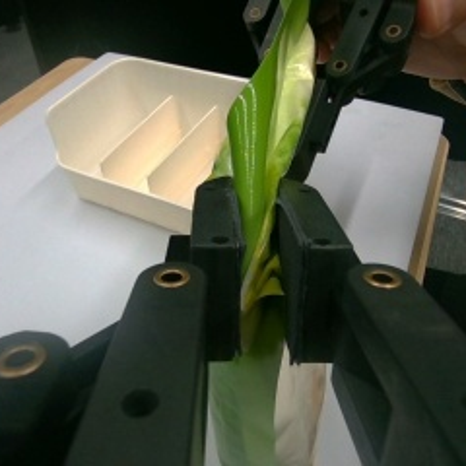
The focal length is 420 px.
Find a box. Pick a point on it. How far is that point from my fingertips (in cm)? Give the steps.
Where the fingertips would meet: at (246, 214), depth: about 10.8 cm
Box: at (129, 150), depth: about 41.1 cm
Ahead = object depth - fingertip depth = 41.1 - 10.8 = 30.3 cm
Right of the fingertips: about -10.0 cm
Down from the fingertips: about -7.6 cm
Total distance = sqrt(ahead^2 + right^2 + down^2) = sqrt(30.3^2 + (-10.0)^2 + (-7.6)^2) = 32.8 cm
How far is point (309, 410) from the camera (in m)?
0.133
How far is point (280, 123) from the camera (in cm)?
13.0
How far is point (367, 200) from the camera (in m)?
0.419
